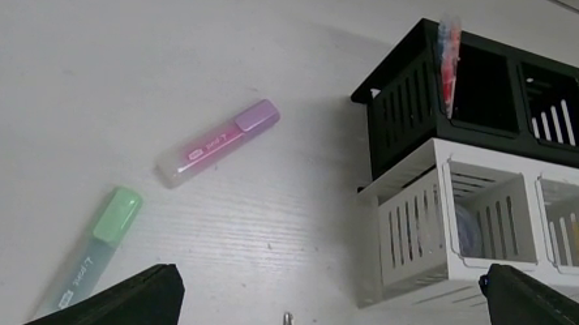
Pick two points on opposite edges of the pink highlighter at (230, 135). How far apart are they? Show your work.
Real span ≈ 11.6 cm
Opposite edges: (160, 174), (278, 110)
Apparent span = √((278 - 160)² + (174 - 110)²) = 134 px
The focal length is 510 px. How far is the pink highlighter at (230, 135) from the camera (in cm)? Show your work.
Distance = focal length × real span / apparent span = 510 × 11.6 / 134 = 44.1 cm
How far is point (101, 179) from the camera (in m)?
0.38
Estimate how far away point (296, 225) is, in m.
0.45
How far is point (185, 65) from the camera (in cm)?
44.2
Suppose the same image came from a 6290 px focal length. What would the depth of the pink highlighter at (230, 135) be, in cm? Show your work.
Distance = focal length × real span / apparent span = 6290 × 11.6 / 134 = 544.5 cm
